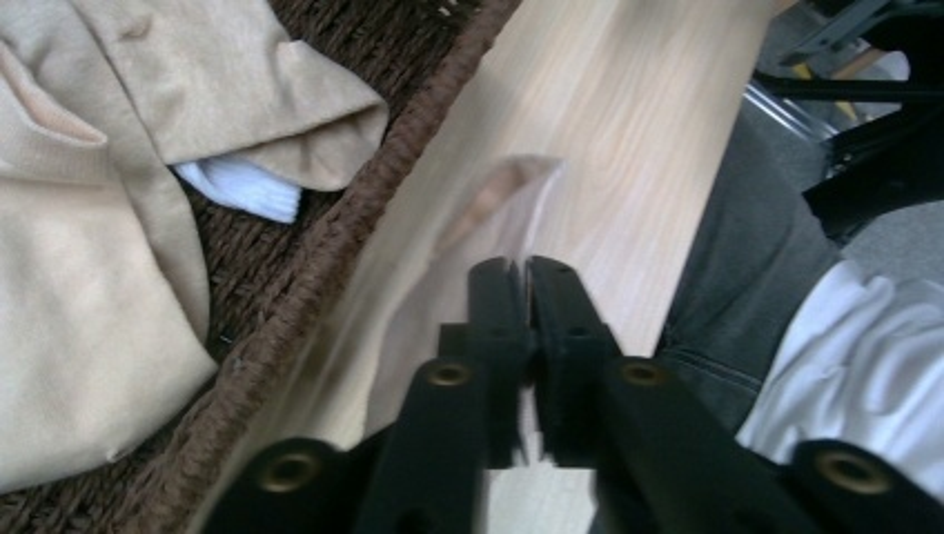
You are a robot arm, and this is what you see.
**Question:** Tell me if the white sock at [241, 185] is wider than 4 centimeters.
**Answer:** No

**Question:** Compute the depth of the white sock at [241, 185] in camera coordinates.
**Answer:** Estimated at 19.8 centimeters.

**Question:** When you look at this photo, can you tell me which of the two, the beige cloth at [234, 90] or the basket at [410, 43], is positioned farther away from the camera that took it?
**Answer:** That's the basket.

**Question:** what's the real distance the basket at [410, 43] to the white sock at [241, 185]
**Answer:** Roughly 11.0 centimeters.

